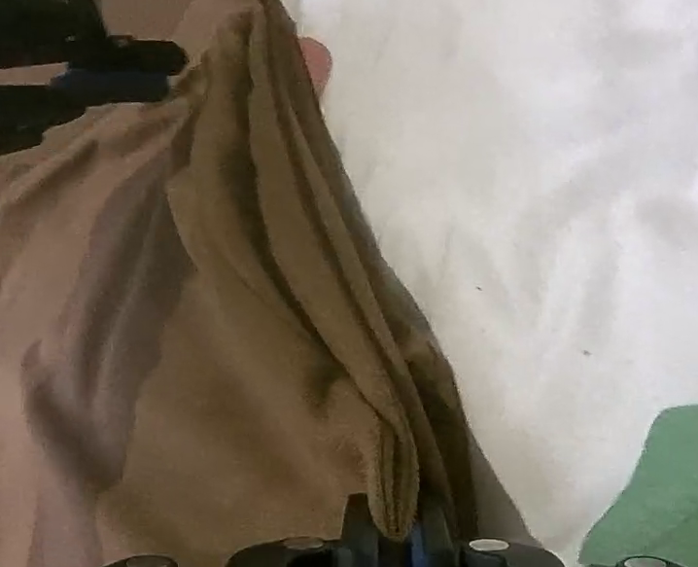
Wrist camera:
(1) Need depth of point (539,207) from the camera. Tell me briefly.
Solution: That's 0.193 metres.
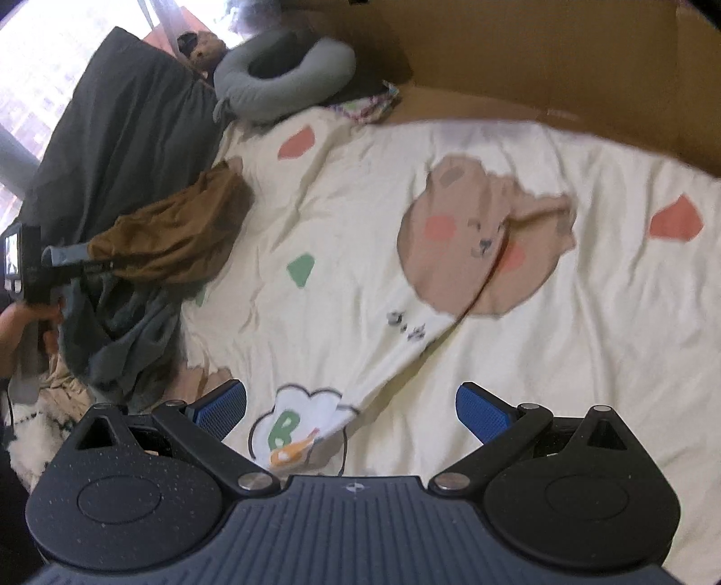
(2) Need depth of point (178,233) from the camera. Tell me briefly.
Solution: That's 0.475 metres.
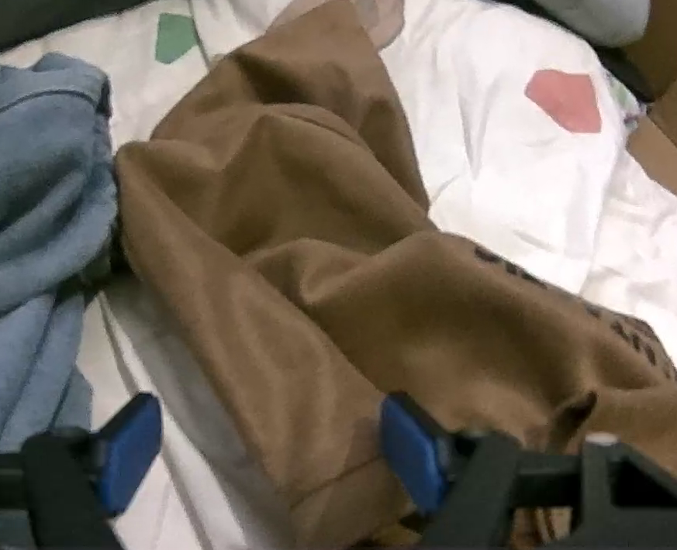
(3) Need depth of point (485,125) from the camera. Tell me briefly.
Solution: That's 0.360 metres.
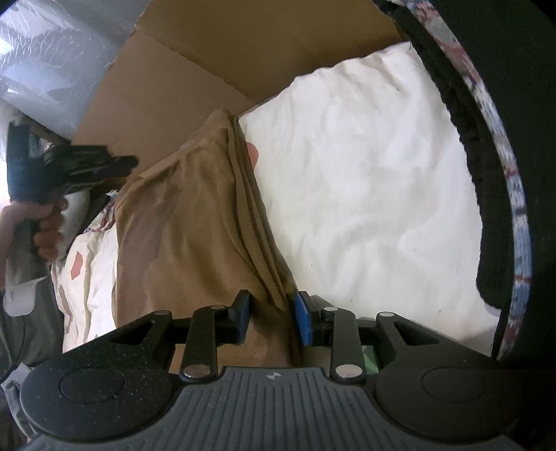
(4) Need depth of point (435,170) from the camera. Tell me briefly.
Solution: That's 0.123 metres.
